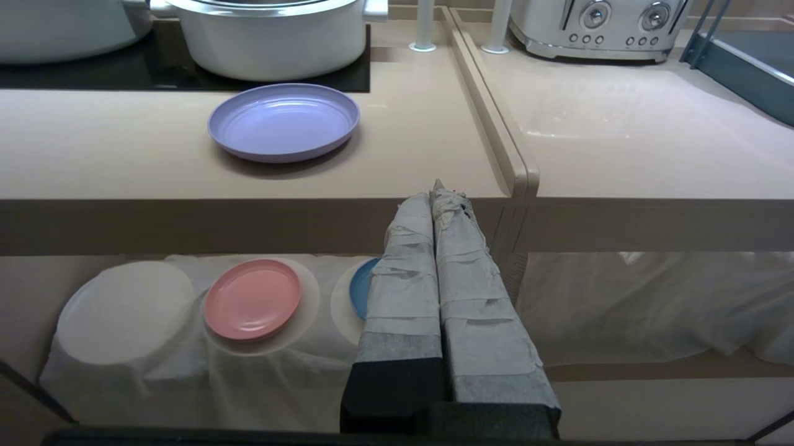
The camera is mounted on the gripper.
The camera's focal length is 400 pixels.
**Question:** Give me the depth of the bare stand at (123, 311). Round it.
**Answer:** The photo places the bare stand at (123, 311) at a depth of 81 centimeters.

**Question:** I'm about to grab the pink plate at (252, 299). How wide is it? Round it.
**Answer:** The pink plate at (252, 299) has a width of 20 centimeters.

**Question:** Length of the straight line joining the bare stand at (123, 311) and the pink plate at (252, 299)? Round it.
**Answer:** The bare stand at (123, 311) and the pink plate at (252, 299) are 26 centimeters apart.

